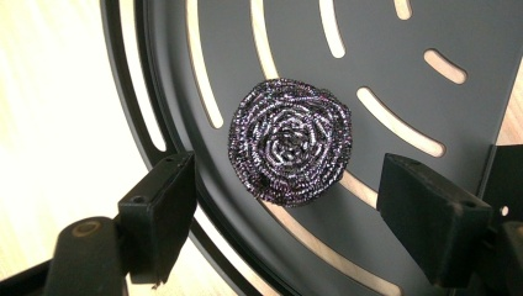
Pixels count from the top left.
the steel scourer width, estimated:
5 cm
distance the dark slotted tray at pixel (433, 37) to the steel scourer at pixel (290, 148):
11 cm
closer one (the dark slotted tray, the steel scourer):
The steel scourer
